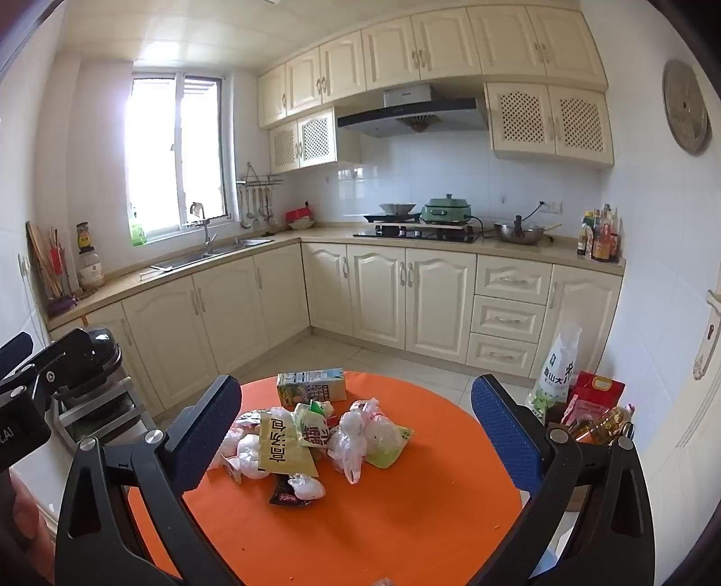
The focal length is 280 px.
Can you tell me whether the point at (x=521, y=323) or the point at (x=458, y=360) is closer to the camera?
The point at (x=521, y=323)
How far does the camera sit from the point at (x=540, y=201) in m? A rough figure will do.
1.5 m
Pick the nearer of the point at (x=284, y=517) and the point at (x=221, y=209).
The point at (x=284, y=517)
